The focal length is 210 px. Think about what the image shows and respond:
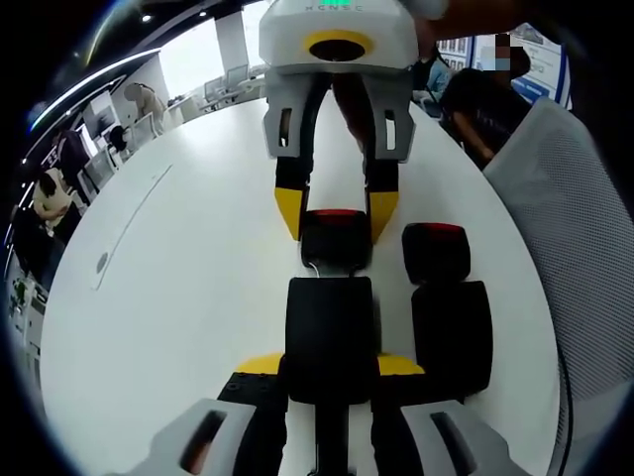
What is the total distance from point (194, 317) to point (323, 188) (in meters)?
0.184

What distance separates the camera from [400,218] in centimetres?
19.6

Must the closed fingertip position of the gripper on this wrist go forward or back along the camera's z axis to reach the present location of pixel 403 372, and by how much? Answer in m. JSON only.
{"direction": "back", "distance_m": 0.036}

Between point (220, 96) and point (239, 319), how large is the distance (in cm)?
316.2

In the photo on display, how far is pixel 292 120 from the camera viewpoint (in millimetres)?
122

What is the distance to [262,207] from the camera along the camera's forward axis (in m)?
0.215

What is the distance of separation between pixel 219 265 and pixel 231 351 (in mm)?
81

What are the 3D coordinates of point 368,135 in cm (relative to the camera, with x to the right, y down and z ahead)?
(2.9, -8.3, 13.0)

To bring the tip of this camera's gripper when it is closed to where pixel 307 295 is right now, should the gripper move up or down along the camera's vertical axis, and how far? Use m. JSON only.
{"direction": "up", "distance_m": 0.034}

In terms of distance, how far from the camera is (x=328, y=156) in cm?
26.7

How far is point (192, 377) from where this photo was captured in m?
0.121

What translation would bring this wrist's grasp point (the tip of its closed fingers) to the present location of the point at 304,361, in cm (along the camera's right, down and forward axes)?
(-1.6, -0.1, -1.3)

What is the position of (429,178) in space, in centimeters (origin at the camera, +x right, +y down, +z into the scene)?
(13.0, -9.6, 23.3)

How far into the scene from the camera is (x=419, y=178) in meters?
0.233

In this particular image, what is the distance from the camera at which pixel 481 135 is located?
594 millimetres

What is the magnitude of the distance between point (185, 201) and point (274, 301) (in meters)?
0.208

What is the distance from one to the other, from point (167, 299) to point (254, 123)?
40.1 cm

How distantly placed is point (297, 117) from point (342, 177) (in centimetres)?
12.2

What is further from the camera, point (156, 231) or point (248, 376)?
point (156, 231)

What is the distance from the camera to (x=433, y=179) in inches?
9.10

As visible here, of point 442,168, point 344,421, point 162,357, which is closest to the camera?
point 344,421

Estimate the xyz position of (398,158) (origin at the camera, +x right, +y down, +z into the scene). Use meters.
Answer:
(0.050, -0.066, 0.130)

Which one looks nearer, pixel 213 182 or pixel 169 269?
pixel 169 269

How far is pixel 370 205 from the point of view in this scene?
0.151 m

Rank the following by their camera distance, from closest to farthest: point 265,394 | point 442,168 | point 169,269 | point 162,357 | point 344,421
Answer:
point 265,394
point 344,421
point 162,357
point 169,269
point 442,168

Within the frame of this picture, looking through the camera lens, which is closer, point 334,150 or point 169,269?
point 169,269

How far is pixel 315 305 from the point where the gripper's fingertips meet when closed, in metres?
0.031
